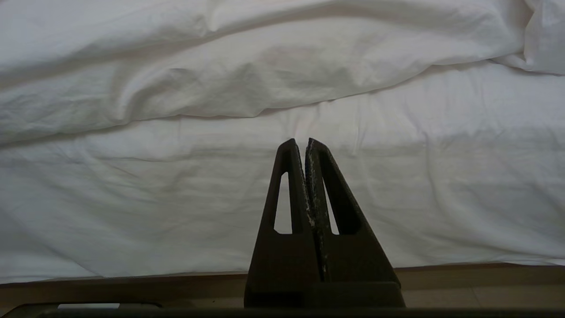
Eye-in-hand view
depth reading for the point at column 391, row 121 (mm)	313
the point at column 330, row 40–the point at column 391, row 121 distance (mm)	109
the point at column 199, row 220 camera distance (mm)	374
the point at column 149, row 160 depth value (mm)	316
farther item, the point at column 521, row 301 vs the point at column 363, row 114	point at column 521, row 301
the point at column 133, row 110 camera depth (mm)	299
